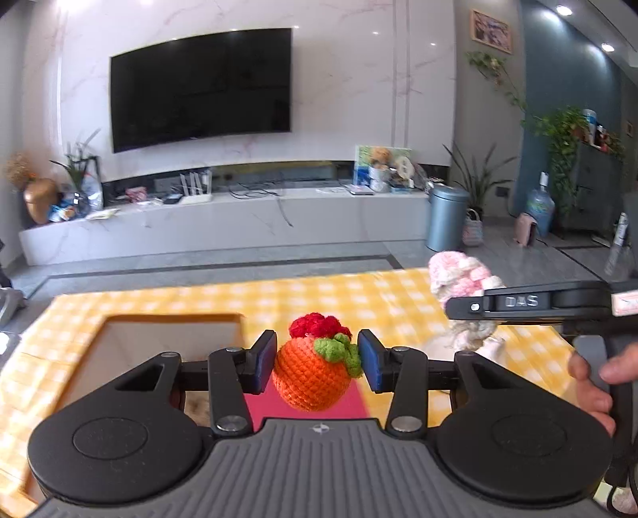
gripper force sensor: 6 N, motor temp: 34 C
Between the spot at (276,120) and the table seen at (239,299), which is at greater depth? The spot at (276,120)
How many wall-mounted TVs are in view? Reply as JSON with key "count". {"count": 1}
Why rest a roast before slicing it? so it keeps its juices
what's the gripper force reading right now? The gripper force sensor reads 6 N.
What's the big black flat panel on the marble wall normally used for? watching TV and videos
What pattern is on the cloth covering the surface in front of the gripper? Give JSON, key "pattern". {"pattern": "yellow and white checks"}
